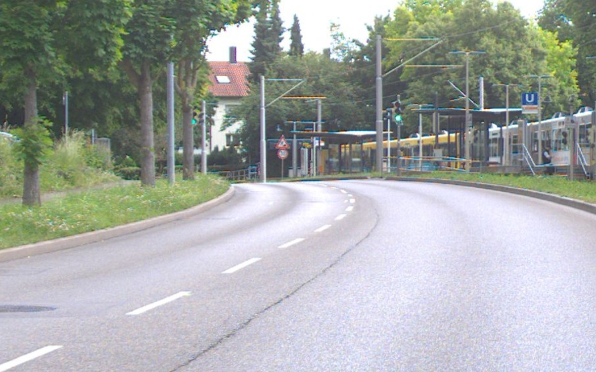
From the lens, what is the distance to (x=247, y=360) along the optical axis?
52.0 feet

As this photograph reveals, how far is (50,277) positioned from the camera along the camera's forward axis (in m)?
26.0

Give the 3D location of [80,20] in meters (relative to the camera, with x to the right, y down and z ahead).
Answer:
(-3.56, -2.70, 37.75)

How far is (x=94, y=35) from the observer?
123ft

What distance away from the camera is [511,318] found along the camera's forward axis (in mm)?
18973

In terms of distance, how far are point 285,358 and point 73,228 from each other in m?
18.9

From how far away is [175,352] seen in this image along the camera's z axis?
54.2 feet

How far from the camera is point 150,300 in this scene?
22060 mm

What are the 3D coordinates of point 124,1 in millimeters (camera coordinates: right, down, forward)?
(-2785, -2955, 36965)

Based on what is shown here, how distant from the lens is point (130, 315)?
2023 centimetres

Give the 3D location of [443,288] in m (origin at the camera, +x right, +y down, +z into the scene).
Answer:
(1.47, 1.03, 23.14)

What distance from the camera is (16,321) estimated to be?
19.4 m

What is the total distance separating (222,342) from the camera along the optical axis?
56.5 feet

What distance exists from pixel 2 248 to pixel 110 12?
8.33 meters
